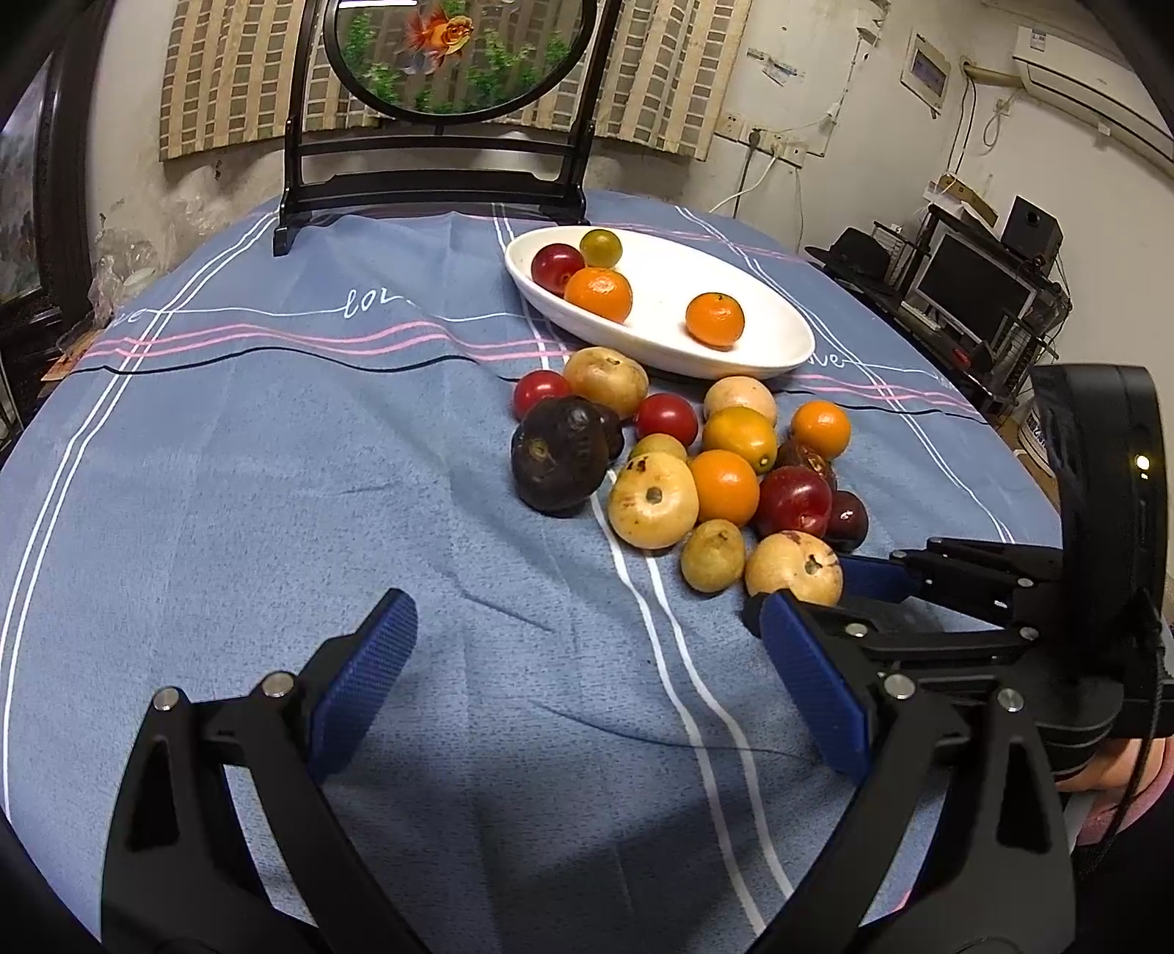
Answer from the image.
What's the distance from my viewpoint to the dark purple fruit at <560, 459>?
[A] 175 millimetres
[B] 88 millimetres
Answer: A
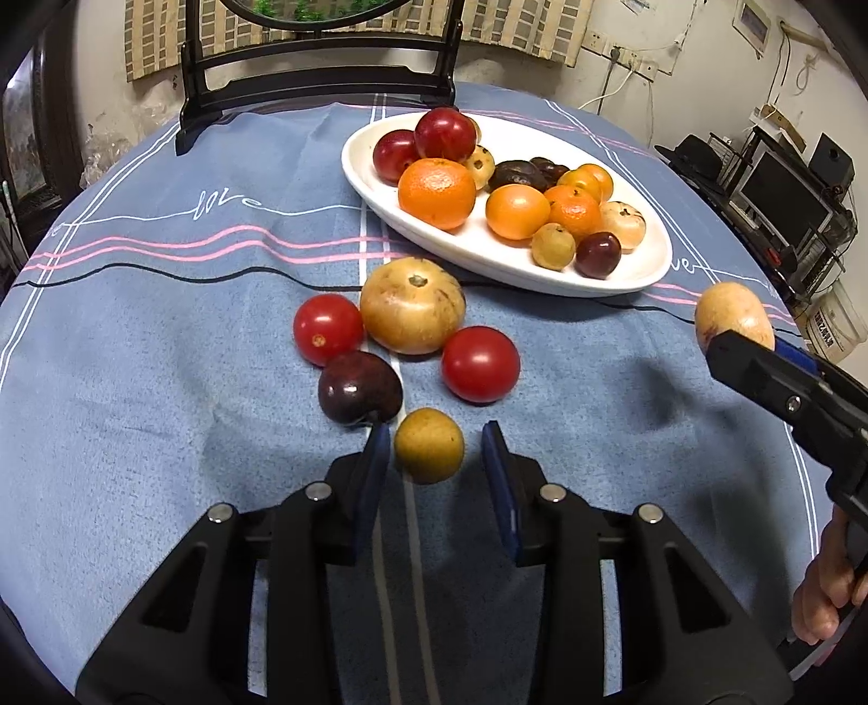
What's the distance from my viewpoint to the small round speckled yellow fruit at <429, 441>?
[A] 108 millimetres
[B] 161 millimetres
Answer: A
